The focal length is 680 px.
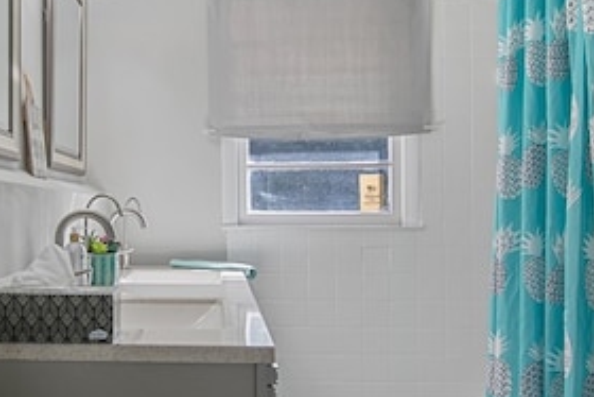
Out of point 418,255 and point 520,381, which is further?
point 418,255

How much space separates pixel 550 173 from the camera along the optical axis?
2185 mm

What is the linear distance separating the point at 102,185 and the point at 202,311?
1.18 m

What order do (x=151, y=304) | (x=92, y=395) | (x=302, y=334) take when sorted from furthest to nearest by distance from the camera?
(x=302, y=334)
(x=151, y=304)
(x=92, y=395)

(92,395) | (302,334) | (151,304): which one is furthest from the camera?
(302,334)

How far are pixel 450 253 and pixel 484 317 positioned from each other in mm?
303

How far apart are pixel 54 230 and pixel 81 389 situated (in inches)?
34.4

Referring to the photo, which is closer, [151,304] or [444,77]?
[151,304]

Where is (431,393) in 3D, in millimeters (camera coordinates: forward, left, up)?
(3006, -560, -839)

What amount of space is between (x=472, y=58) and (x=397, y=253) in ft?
2.89

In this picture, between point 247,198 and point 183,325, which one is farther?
point 247,198

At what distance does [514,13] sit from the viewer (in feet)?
8.09

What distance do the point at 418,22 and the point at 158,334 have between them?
190 centimetres

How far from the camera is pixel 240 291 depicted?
2.09 meters

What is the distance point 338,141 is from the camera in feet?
10.2

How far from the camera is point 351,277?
300 cm

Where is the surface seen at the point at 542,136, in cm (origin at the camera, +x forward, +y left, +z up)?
(228, -74, 18)

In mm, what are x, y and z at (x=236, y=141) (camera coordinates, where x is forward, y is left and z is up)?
(3021, 276, 251)

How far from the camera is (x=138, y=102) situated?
9.72 ft

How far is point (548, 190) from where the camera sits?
2.19 meters

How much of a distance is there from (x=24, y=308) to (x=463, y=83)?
2.29 m

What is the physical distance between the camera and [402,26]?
3.06m

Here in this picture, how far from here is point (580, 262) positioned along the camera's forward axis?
2.03m
